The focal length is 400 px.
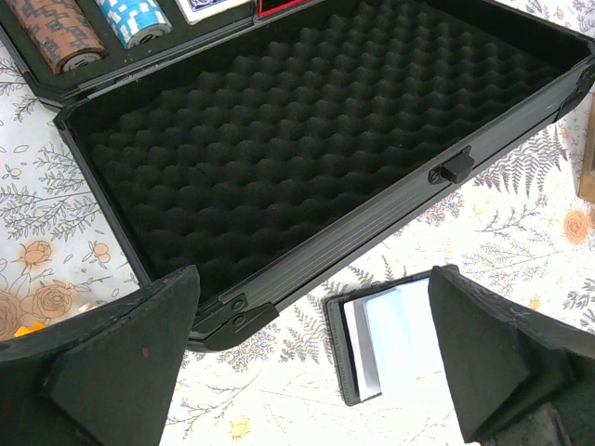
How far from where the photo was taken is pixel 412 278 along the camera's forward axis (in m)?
0.41

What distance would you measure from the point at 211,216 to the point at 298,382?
0.683 feet

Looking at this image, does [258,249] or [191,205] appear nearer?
[258,249]

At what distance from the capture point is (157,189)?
9.93 inches

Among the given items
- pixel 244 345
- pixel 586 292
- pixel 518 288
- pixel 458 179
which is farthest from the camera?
pixel 586 292

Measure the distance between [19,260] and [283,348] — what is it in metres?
0.23

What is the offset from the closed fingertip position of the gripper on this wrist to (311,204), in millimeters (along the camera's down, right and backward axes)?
(-31, 2, -81)

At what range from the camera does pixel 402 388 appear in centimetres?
39.6

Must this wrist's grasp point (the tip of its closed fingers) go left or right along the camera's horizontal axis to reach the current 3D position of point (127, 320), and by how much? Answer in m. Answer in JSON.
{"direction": "left", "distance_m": 0.047}

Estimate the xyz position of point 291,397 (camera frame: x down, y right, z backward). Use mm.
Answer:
(160, -5, -366)

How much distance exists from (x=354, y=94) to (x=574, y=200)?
0.37 metres

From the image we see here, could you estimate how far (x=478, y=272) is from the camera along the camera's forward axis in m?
0.43

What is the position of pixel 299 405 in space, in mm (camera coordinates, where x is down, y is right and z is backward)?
(169, 2, -367)

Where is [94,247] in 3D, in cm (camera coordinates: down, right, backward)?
(2.0, -16.4, -33.3)

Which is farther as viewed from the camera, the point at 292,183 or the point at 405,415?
the point at 405,415

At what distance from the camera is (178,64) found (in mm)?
307

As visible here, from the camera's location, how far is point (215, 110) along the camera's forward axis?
296mm

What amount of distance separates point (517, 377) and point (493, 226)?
0.41m

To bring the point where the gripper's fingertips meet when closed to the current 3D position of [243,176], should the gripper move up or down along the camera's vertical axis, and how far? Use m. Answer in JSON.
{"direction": "up", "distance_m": 0.050}

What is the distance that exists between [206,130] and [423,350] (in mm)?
303

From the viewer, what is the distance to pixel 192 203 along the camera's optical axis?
9.64 inches

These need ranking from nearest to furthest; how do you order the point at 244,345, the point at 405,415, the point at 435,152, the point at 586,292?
1. the point at 435,152
2. the point at 244,345
3. the point at 405,415
4. the point at 586,292

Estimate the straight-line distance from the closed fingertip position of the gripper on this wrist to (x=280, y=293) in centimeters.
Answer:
5.1

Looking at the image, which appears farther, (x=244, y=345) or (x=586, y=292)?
(x=586, y=292)

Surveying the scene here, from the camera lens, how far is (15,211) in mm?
320

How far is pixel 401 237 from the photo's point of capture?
0.41 metres

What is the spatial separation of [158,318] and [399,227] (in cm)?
15.2
